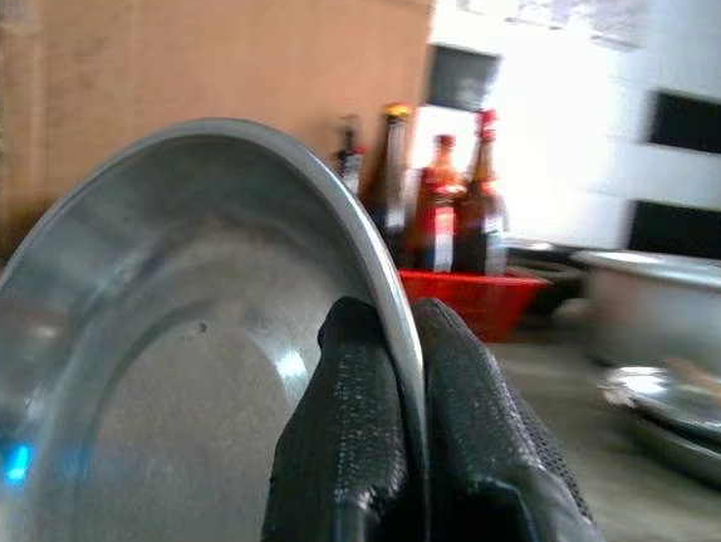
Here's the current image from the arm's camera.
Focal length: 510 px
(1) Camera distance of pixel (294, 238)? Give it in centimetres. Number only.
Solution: 13.0
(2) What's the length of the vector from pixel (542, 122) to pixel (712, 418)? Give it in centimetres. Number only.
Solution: 60.5
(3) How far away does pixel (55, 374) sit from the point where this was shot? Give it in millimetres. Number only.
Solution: 165
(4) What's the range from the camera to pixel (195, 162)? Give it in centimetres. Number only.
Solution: 13.1
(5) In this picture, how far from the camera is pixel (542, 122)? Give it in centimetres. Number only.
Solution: 85.2
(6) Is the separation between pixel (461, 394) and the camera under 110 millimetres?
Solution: Yes
